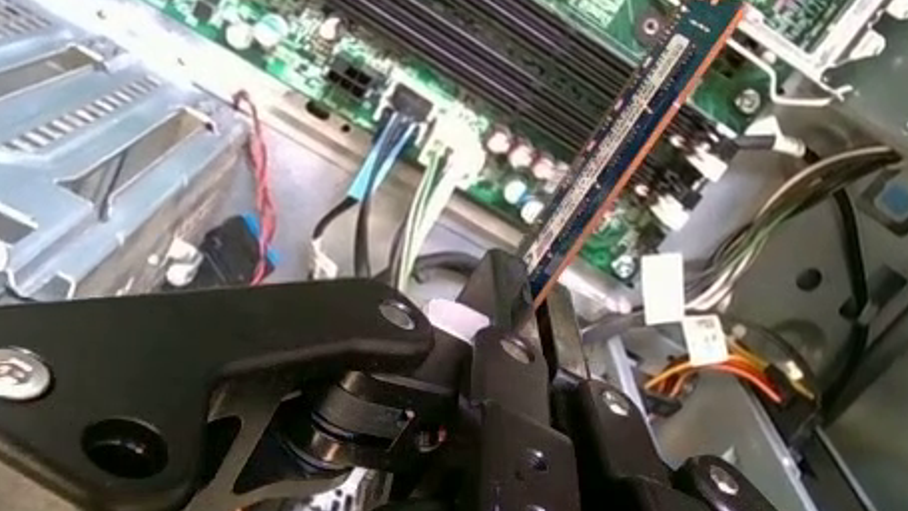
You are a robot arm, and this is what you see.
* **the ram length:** 6 centimeters
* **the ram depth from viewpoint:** 13 centimeters
